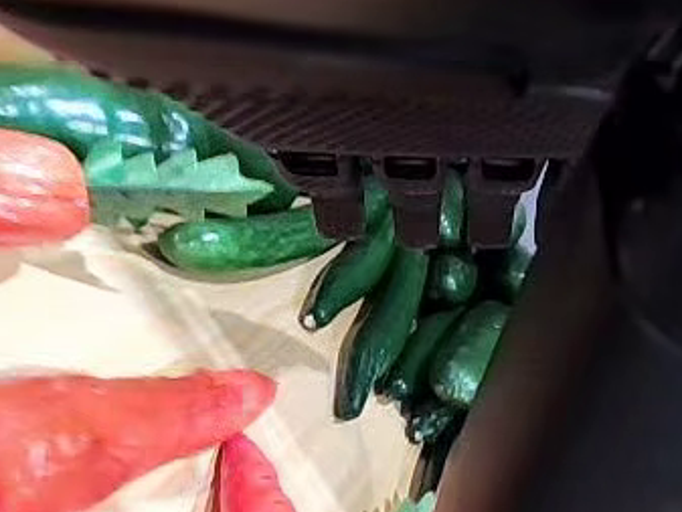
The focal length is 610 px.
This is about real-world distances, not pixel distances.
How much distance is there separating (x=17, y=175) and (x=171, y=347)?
9.0 cm

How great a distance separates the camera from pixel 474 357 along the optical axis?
14.50 inches

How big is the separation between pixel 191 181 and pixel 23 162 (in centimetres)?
7.3

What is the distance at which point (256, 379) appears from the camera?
26.3cm

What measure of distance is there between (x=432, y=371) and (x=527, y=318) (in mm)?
318

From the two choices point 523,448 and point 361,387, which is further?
point 361,387

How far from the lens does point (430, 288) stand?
1.436 ft

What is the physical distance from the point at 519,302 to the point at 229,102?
41mm

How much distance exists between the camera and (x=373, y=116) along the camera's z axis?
0.253 ft

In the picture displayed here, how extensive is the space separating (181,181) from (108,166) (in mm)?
29

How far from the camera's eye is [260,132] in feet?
0.30

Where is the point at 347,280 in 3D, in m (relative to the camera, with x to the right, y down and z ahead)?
(0.005, 0.015, 0.377)

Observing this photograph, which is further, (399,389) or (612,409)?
(399,389)

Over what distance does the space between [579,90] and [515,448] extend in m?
0.04

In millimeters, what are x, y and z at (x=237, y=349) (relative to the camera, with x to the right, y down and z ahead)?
(-47, 45, 302)

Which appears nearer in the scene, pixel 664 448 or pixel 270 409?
pixel 664 448

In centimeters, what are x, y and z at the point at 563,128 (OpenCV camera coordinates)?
(2.7, -1.5, 7.1)

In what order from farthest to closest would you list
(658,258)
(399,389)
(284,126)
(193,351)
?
(399,389) > (193,351) > (284,126) > (658,258)

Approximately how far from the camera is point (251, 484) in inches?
9.15

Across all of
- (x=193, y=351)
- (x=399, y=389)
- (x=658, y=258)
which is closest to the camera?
(x=658, y=258)

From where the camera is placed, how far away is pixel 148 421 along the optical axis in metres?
0.21

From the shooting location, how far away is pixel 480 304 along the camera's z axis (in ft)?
1.40

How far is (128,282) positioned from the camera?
0.27m
